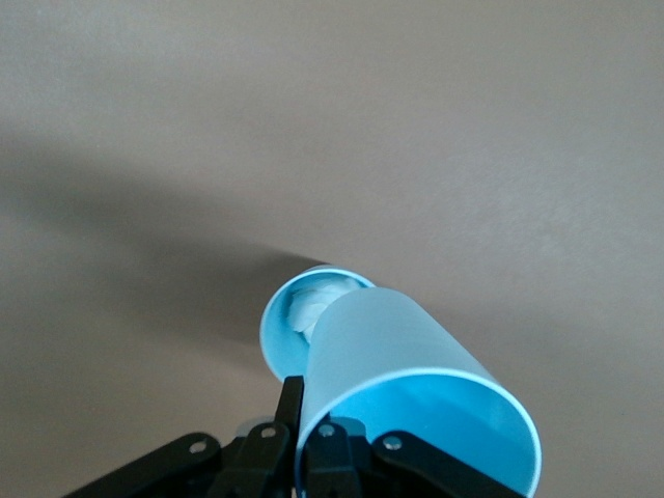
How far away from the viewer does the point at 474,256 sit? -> 305 mm.
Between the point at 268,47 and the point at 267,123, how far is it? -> 53 mm.
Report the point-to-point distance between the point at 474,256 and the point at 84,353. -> 309 mm.
